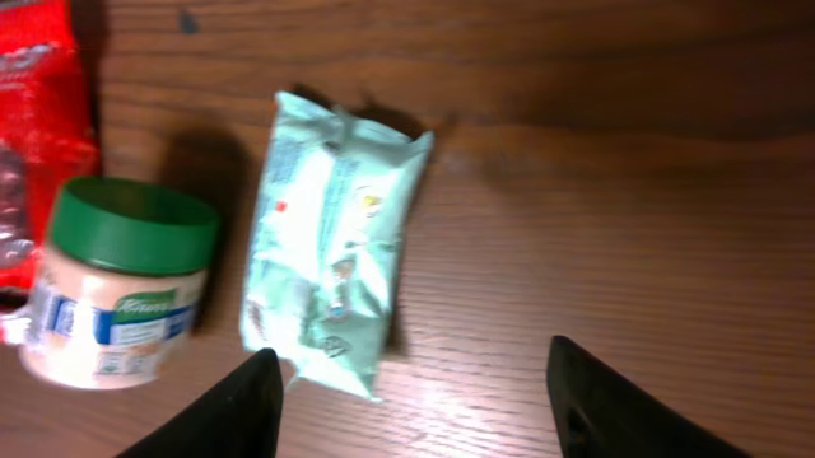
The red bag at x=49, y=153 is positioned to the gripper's left.
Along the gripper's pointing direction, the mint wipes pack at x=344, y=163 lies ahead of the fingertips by 9 cm.
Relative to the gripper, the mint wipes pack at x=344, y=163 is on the left.
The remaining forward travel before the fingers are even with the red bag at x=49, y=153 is 14 cm.
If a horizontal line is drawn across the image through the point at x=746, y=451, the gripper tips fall above it.
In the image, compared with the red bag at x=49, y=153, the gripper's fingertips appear lower.
